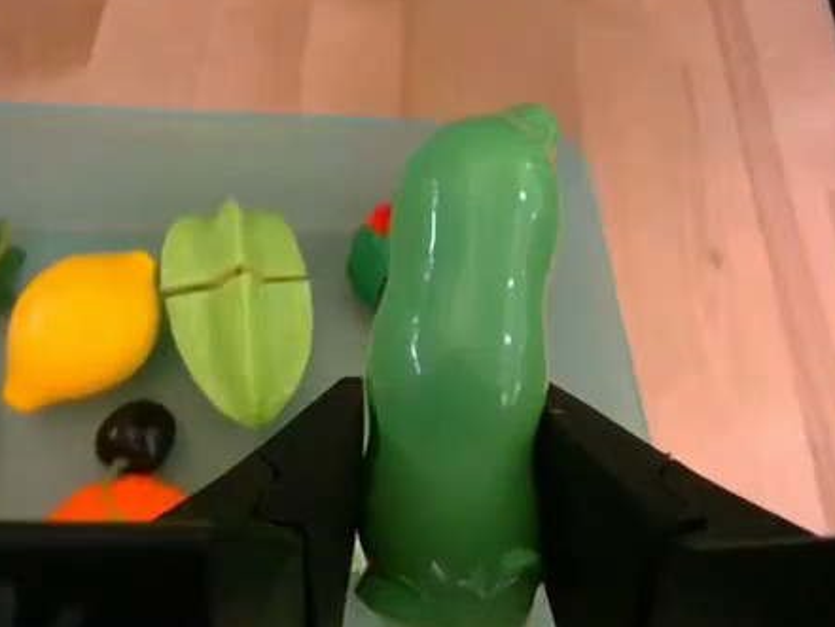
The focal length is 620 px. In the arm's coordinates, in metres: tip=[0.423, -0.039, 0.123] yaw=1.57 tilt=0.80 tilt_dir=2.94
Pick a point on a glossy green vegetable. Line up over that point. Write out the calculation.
Glossy green vegetable: at (459, 349)
Spot straight below the gripper: (437, 405)
Offset right in the picture ≈ -0.005 m (measured parallel to the ground, though from here the point appears right of the landing spot)
Offset up in the picture ≈ 0.000 m
Picture right, in the arm's axes = (cos(yaw), sin(yaw)) = (cos(1.57), sin(1.57)) = (0.001, 1.000)
Picture up, in the arm's axes = (-sin(yaw), cos(yaw)) = (-1.000, 0.001)
Move = offset right · picture right + offset up · picture up = -0.005 · (0.001, 1.000) + 0.000 · (-1.000, 0.001) = (0.000, -0.005) m
New position = tip + move = (0.423, -0.039) + (0.000, -0.005) = (0.423, -0.044) m
Length of the move = √(0.000² + (-0.005)²) = 0.005 m
Already lined up (within 0.02 m)? 0.005 < 0.02, so yes
